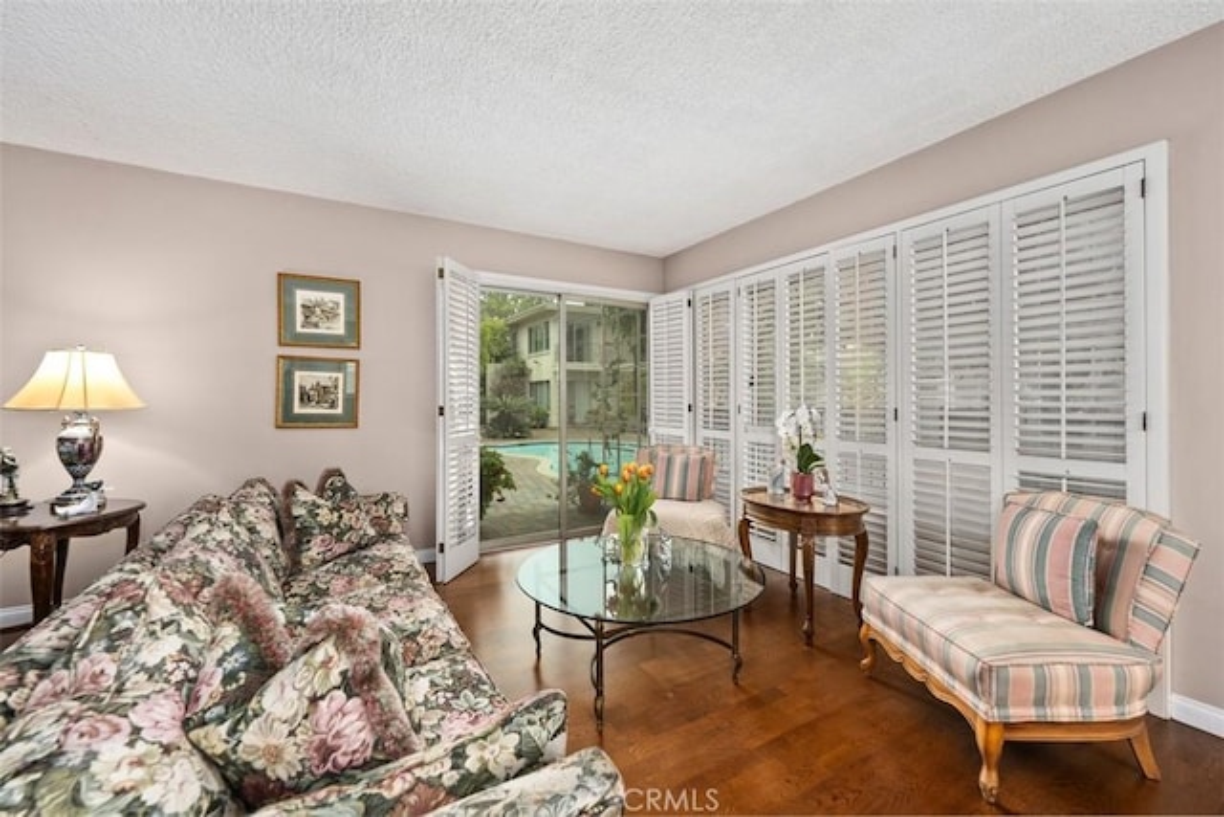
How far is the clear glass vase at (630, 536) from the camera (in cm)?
238.7
